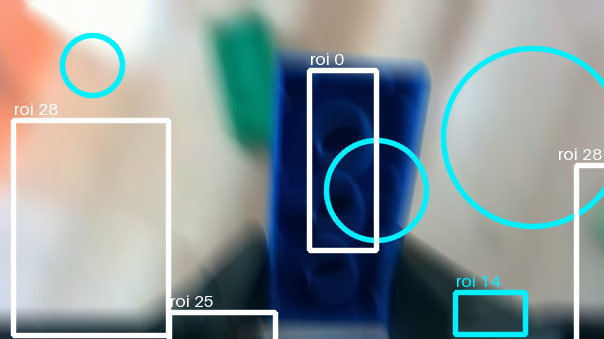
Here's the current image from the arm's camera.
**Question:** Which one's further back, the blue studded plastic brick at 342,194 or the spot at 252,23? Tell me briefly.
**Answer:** The spot at 252,23 is the farther one.

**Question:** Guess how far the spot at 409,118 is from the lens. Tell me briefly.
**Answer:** 8.0 cm.

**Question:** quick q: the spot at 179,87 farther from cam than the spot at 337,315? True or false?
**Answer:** True

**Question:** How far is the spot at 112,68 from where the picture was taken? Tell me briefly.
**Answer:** I'd say 22.0 cm.

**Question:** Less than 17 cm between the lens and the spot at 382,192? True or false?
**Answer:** True

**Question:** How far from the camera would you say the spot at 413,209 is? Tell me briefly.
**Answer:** It's roughly 17.8 cm from the lens.

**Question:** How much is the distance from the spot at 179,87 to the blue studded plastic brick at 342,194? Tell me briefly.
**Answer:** Somewhere around 15.4 cm.

